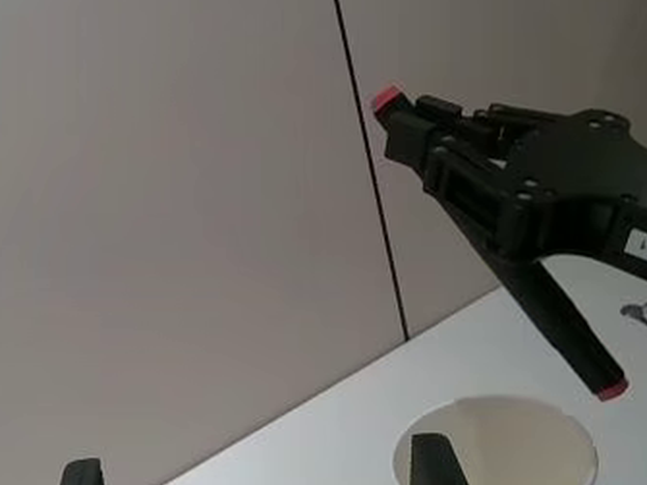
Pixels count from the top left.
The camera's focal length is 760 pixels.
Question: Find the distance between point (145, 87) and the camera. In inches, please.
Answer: around 18.4 inches

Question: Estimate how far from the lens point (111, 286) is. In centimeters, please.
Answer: around 48.3 centimeters

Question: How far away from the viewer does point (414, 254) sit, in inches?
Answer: around 25.0 inches

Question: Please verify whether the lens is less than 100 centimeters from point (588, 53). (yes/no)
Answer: yes

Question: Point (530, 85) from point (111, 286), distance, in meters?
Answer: around 0.398 meters

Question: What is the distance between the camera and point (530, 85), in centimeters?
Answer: around 67.0 centimeters

